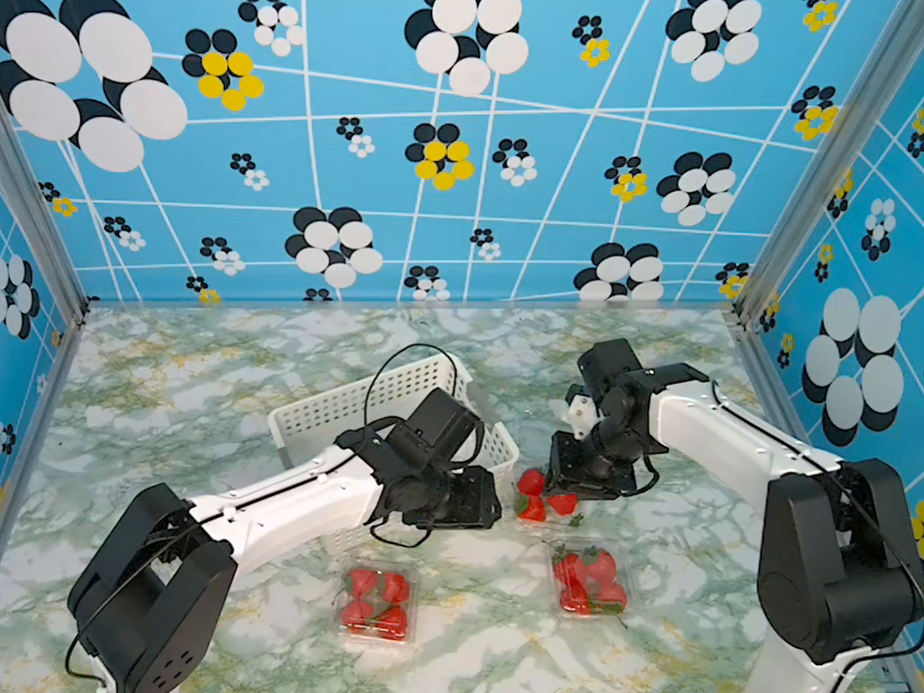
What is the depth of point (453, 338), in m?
1.184
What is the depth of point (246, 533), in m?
0.511
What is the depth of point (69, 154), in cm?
103.8
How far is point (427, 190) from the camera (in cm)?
109.3
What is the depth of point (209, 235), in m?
1.168
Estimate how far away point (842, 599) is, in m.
0.498
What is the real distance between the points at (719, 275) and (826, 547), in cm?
83.2
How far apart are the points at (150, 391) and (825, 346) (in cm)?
104.3
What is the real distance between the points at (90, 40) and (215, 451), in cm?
57.9
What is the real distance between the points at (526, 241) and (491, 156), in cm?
18.1
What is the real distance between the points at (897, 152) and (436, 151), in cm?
60.6
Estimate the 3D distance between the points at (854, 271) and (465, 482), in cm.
67.7
